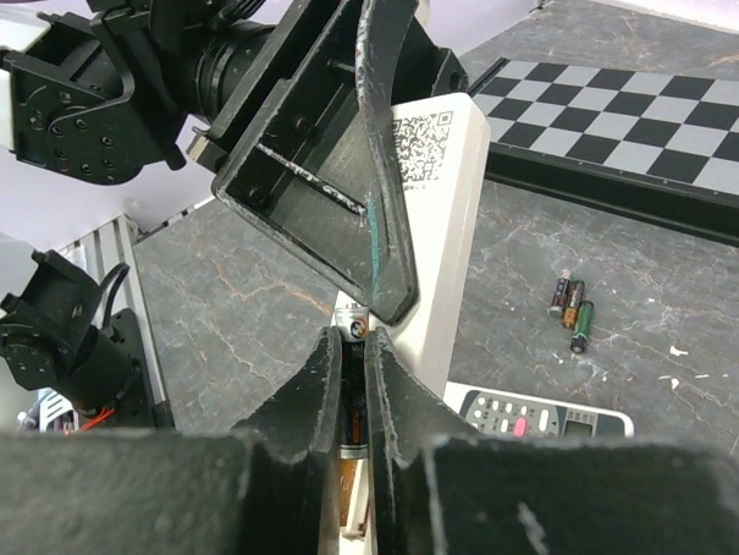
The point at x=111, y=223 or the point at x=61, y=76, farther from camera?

the point at x=111, y=223

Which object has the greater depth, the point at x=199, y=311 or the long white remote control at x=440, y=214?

the point at x=199, y=311

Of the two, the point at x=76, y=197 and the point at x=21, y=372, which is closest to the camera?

the point at x=21, y=372

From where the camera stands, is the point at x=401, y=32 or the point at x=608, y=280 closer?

the point at x=401, y=32

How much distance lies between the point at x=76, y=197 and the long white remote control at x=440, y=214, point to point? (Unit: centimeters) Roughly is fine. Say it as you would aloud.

sixty-eight centimetres

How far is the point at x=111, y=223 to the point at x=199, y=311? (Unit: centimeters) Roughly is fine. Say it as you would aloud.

twenty-seven centimetres

